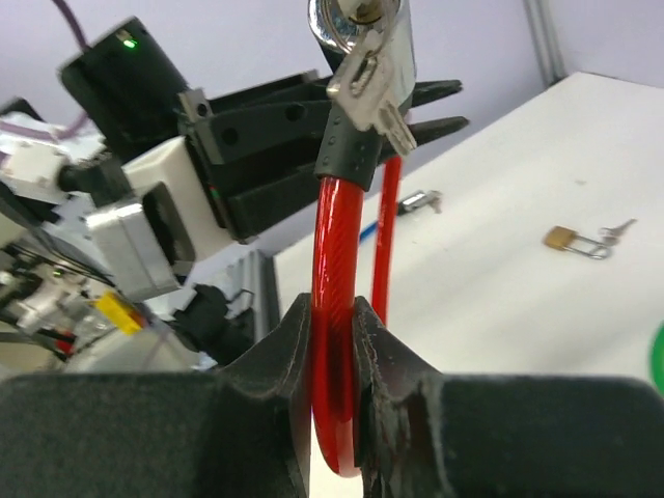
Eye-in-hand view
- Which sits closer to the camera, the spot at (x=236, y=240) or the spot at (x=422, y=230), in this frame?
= spot at (x=236, y=240)
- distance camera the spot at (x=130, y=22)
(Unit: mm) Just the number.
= 225
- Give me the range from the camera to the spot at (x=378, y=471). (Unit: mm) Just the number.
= 70
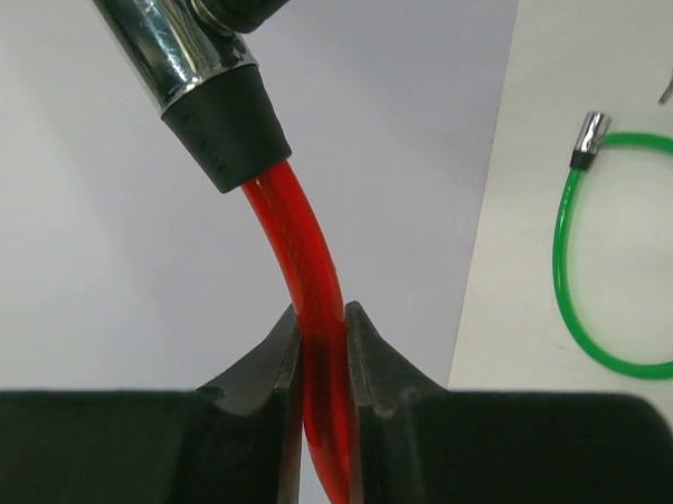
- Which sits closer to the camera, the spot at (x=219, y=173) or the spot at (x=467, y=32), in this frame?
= spot at (x=219, y=173)
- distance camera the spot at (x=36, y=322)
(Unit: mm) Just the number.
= 476
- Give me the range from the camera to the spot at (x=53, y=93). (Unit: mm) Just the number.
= 468
